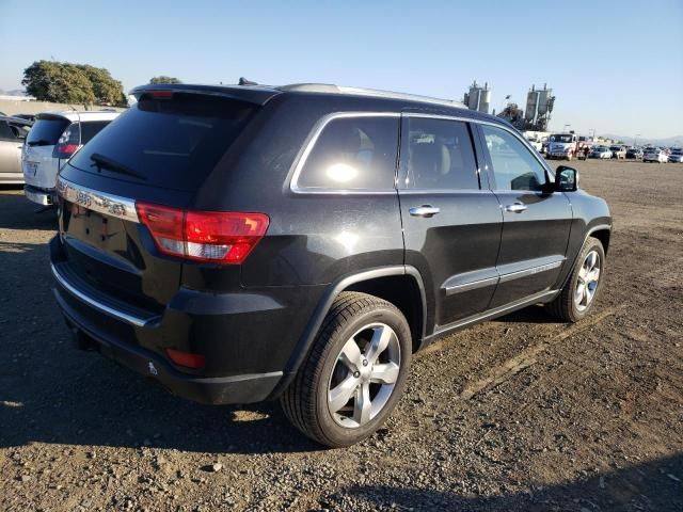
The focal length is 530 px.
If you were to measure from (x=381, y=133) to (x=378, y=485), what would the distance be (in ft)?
6.19

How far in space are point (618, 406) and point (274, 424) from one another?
2.24 metres

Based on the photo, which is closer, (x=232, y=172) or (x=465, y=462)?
(x=232, y=172)

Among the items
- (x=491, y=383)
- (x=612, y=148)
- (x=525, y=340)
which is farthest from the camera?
(x=612, y=148)

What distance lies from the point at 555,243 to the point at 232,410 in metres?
2.90

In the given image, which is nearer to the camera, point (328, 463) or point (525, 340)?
point (328, 463)

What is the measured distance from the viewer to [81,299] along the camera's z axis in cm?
271

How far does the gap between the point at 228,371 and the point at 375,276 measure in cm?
89

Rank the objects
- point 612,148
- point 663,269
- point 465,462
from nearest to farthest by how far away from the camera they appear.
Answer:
point 465,462 → point 663,269 → point 612,148

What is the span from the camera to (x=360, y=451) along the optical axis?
2.87m

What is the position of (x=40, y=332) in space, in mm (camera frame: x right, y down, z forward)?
(-2318, 587, 4051)

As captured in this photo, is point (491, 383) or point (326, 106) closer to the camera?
point (326, 106)

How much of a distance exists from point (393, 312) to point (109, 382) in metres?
1.92

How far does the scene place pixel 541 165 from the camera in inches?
171

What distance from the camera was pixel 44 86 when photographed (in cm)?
5772

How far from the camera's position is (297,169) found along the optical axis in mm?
2543

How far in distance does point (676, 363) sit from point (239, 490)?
11.7 ft

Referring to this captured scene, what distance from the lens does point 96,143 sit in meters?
3.04

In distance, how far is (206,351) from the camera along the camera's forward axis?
231 cm

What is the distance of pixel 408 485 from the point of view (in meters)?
2.59

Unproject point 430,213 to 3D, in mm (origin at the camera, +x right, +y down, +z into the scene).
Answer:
(524, -248, 3096)

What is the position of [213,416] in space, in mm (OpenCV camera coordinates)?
(-752, 947, 3107)

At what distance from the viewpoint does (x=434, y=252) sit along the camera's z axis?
3129 millimetres
